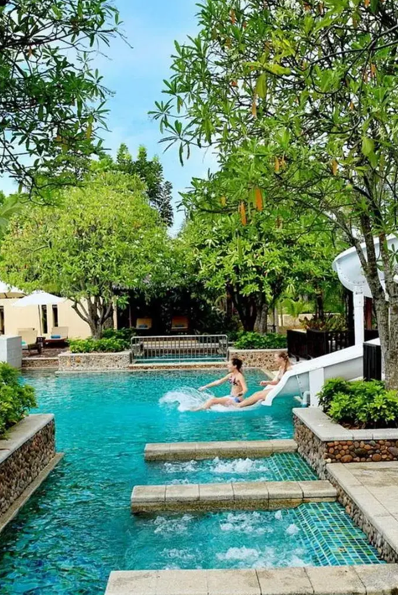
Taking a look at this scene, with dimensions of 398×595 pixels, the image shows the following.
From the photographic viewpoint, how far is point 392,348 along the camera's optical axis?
9.87 meters

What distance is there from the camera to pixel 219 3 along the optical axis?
9.18m

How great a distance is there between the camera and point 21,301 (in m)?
28.0

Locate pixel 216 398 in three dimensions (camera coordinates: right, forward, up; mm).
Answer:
(412, 15193, -2354)

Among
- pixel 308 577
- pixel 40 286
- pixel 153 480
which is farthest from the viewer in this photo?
pixel 40 286

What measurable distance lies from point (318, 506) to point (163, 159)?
4284 cm

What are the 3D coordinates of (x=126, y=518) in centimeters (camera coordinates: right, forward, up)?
(-87, 770, -264)

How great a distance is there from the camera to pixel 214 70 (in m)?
10.2

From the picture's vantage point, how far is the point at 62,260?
2509 centimetres

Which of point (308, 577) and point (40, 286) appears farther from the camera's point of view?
point (40, 286)

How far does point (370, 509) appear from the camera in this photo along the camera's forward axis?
6.67 metres

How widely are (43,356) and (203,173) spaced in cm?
1951

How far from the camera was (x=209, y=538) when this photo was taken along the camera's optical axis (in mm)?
6929

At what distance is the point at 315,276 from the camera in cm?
2543

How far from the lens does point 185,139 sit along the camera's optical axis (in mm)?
6366

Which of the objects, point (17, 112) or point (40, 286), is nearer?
point (17, 112)

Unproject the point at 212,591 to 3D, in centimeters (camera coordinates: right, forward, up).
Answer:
(11, 516, -236)

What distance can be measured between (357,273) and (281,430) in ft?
13.9

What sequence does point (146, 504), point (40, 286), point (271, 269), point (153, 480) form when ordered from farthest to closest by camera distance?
point (40, 286) > point (271, 269) > point (153, 480) > point (146, 504)

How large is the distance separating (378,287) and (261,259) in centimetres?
1323

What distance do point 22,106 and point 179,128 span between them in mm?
4528

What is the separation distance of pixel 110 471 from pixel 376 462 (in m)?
3.98

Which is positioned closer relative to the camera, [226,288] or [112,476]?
[112,476]
